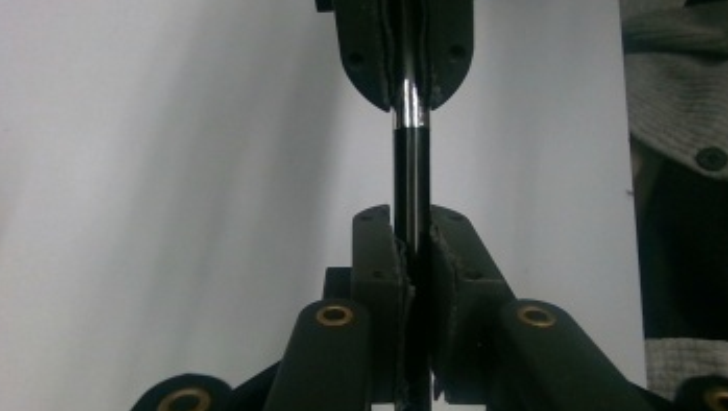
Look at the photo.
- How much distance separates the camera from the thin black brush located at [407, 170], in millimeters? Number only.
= 90
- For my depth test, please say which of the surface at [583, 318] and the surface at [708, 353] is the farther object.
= surface at [708, 353]
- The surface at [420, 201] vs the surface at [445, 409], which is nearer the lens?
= surface at [420, 201]
